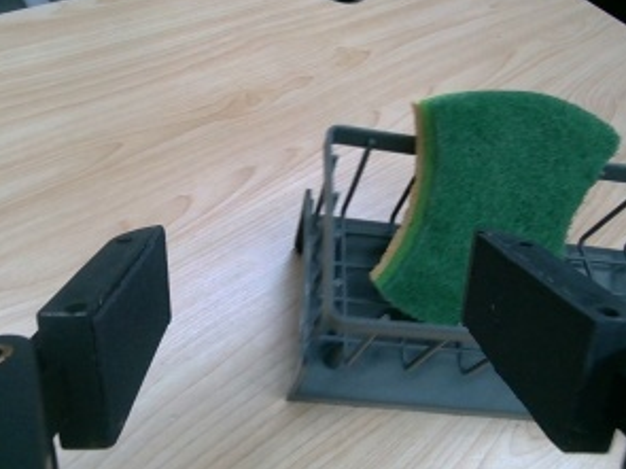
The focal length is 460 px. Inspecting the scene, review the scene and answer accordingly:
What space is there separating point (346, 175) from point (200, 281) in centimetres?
12.9

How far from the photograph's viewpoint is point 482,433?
0.810ft

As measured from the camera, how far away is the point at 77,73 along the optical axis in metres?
0.33

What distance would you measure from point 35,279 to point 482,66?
1.300 ft

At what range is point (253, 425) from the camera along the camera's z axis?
0.740 ft

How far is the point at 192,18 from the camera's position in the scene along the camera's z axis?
1.278 ft

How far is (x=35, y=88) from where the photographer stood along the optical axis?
315 mm

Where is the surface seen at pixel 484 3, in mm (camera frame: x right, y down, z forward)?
(176, -240, 489)

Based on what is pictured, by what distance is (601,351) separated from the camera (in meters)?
0.07

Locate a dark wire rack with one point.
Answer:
(376, 372)

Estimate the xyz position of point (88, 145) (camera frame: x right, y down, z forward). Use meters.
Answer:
(-0.151, -0.060, 0.296)

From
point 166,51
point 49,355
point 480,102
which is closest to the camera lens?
point 49,355

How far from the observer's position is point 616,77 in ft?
1.49

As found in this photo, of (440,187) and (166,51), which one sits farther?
(166,51)

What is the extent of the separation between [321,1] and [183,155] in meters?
0.23

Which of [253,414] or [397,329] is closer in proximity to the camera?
[397,329]

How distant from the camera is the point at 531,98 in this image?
17.7 cm

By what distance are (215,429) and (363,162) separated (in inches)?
5.76
